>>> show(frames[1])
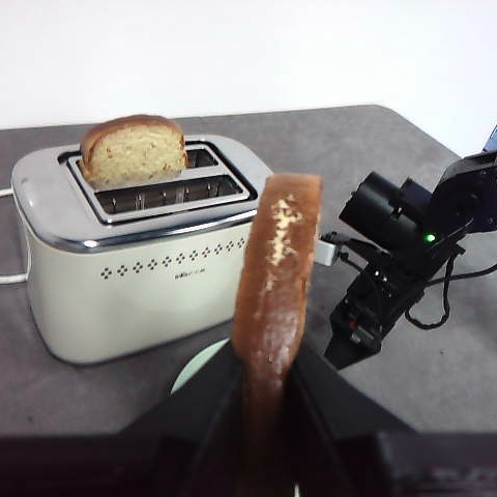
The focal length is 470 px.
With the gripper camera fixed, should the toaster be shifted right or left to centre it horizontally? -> right
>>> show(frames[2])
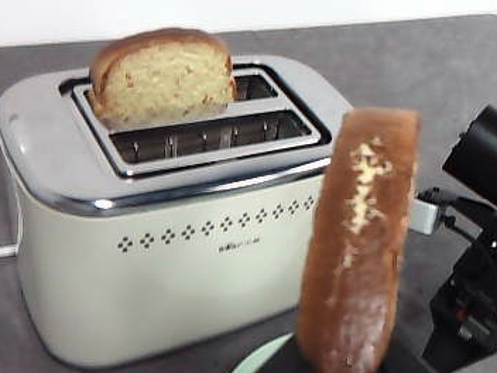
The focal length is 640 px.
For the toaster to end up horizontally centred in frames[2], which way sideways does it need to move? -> right
